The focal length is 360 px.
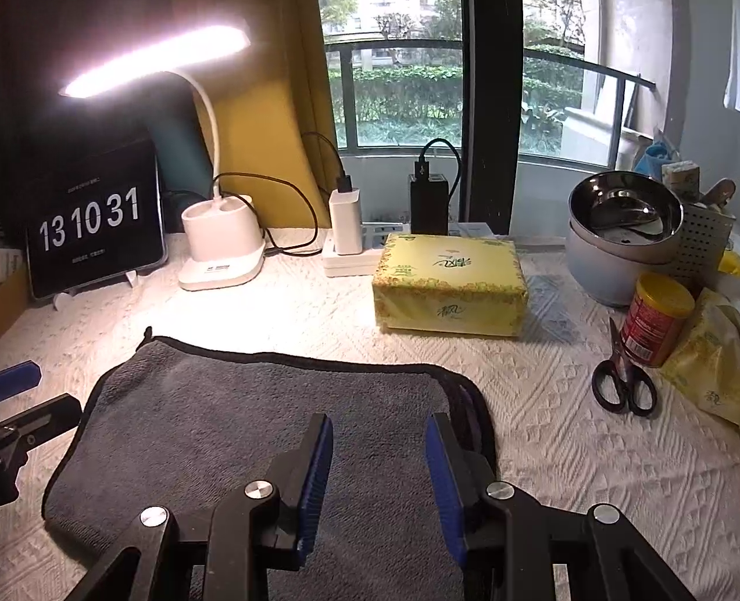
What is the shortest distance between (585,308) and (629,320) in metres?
0.058

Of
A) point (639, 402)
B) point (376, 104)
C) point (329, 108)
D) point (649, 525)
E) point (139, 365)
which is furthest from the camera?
point (376, 104)

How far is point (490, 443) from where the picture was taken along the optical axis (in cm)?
19.9

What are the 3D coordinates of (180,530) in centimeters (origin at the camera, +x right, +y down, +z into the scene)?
(-4.4, 5.2, 6.1)

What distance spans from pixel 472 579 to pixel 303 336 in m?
0.227

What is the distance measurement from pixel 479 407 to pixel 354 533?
0.115 meters

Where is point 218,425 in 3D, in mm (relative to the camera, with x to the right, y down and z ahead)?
(-98, 79, 205)

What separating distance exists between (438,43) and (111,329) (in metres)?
1.869

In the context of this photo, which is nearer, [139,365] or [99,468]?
[99,468]

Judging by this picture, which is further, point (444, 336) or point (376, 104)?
point (376, 104)

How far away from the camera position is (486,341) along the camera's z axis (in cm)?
27.6

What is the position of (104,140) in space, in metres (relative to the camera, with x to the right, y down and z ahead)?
(-0.372, -0.234, 0.364)

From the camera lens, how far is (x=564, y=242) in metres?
0.398

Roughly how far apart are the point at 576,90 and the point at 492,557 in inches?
102.05

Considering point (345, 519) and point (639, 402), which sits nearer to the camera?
point (345, 519)

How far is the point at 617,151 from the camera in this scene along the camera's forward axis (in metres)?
1.586

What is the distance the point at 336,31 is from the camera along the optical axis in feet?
5.353

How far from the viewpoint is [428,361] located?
0.265m

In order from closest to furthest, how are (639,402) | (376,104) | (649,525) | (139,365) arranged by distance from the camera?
(649,525)
(639,402)
(139,365)
(376,104)

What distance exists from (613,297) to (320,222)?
1.081ft

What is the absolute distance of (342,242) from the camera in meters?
0.352

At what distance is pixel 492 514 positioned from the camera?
0.068m

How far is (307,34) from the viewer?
0.286 m
